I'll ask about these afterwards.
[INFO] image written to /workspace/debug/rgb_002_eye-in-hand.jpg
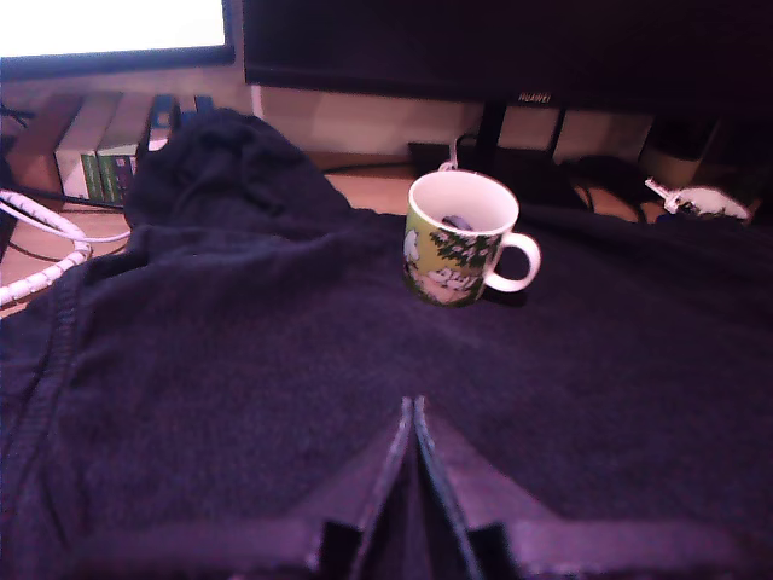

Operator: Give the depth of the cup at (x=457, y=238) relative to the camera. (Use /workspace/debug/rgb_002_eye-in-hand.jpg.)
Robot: 383 millimeters
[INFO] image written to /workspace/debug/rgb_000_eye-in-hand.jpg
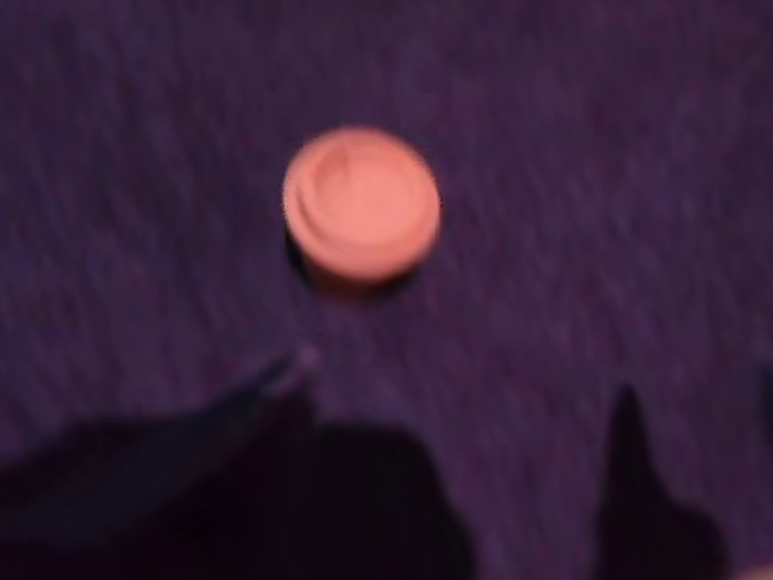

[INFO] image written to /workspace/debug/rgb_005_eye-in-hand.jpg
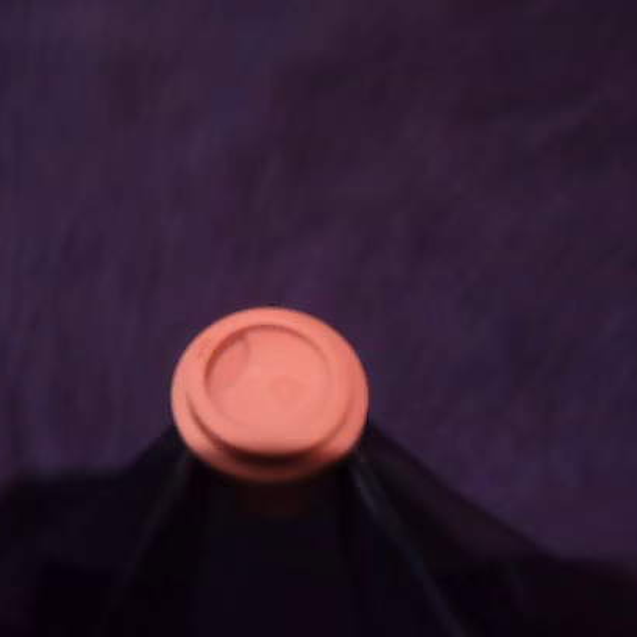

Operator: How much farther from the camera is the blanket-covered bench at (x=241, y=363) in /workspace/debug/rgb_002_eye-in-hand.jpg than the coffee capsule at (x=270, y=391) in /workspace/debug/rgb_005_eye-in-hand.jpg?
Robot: 255 millimeters
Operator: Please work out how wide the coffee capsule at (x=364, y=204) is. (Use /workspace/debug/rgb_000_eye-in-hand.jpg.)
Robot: 30 millimeters
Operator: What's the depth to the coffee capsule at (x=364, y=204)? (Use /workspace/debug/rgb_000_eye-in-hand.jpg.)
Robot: 160 millimeters
